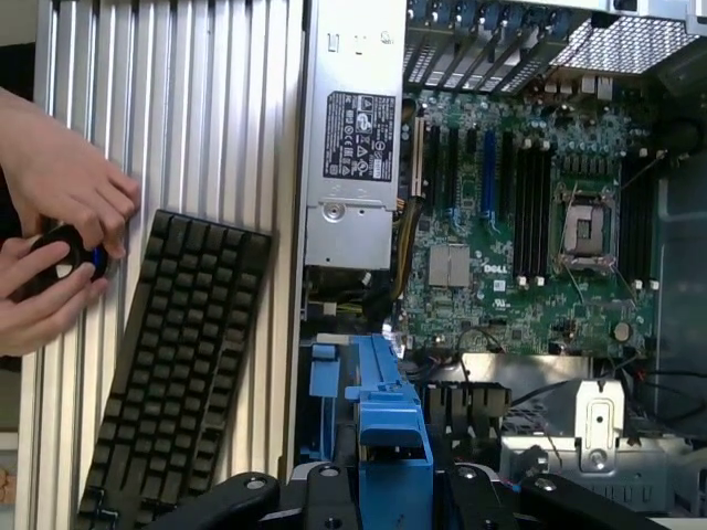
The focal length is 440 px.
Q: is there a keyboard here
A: Yes.
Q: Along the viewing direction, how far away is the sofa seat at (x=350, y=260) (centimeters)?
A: This photo doesn't show any sofa seat.
